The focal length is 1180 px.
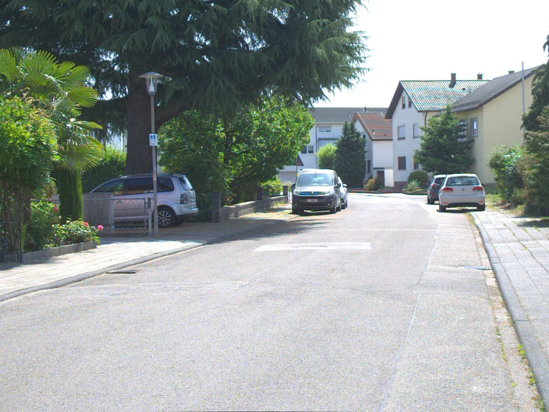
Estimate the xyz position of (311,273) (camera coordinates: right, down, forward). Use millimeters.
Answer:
(551, 1012, 17675)

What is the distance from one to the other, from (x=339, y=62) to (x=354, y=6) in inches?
142

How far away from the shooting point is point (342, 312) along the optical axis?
13.0m

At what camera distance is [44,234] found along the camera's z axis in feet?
73.3

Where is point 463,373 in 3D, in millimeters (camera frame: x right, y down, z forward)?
(1457, 1285, 9127)

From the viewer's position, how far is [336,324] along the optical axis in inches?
474

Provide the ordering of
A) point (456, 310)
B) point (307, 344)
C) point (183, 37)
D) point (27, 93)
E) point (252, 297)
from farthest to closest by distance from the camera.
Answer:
point (183, 37) > point (27, 93) > point (252, 297) > point (456, 310) > point (307, 344)

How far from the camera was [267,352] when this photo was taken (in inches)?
401

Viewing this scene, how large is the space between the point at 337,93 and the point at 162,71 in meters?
10.6

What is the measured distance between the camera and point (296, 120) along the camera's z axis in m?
50.4

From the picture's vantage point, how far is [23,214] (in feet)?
69.7

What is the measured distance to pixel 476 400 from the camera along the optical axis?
8147mm

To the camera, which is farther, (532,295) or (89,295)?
(89,295)

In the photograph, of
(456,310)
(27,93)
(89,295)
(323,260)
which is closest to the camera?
(456,310)

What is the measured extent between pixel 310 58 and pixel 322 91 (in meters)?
2.16

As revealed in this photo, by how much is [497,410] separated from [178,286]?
29.9ft

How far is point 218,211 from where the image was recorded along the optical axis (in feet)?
128

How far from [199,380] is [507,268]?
10667mm

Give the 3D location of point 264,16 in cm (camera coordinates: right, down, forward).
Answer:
(-28, -511, 3184)

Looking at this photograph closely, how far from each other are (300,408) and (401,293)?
7.25m

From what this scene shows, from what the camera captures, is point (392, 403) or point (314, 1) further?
point (314, 1)

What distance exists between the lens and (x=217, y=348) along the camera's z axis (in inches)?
409

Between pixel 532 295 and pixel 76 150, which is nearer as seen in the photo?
pixel 532 295
